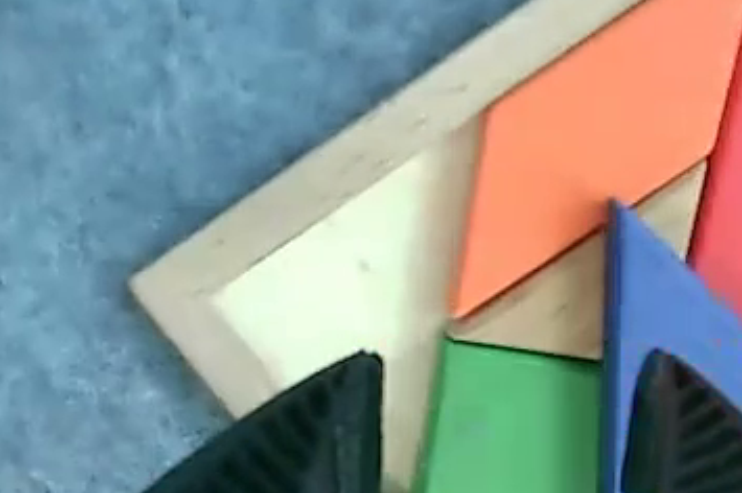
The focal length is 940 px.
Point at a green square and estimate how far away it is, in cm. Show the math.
Location: (513, 464)
Edges: (427, 438), (599, 463)
Apparent span = √((599 - 427)² + (463 - 438)²) = 174 px
Actual span ≈ 2.8 cm
Depth = focal length · actual span / apparent span = 940 · 2.8 / 174 = 15.1 cm
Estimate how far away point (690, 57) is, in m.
0.14
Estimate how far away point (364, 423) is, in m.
0.11
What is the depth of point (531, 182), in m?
0.14
